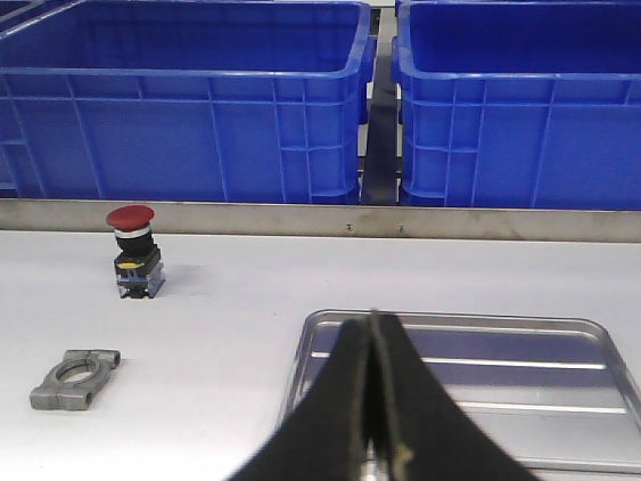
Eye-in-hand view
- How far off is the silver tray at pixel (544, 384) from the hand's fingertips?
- 302 millimetres
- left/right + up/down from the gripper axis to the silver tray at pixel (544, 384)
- right by 122 millimetres / down by 175 millimetres
